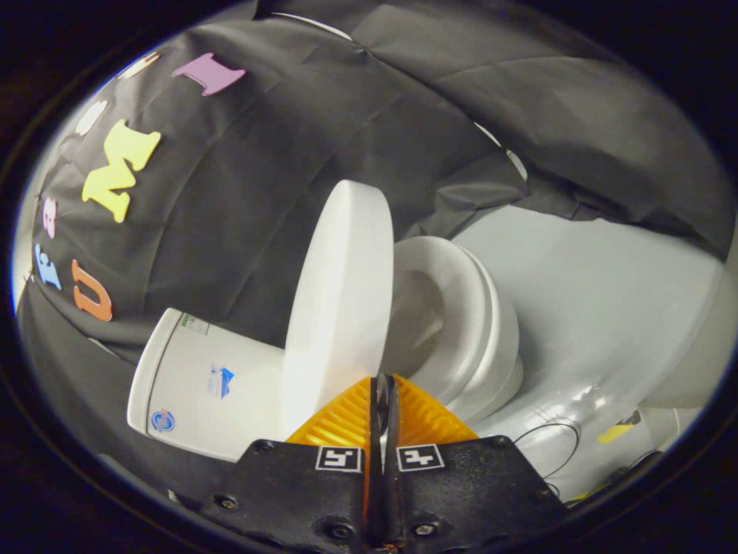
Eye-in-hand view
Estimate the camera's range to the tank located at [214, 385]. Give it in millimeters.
The tank located at [214, 385] lies at roughly 374 mm from the camera.
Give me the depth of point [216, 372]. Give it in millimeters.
From the lens, point [216, 372] is about 404 mm away.
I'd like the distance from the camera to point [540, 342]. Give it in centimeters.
The range from the camera to point [540, 342] is 43 cm.
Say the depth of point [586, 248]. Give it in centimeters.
The camera sees point [586, 248] at a depth of 43 cm.
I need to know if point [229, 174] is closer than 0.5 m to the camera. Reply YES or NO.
NO
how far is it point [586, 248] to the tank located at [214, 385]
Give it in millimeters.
The segment joining point [586, 248] and the tank located at [214, 385] has a length of 908 mm.
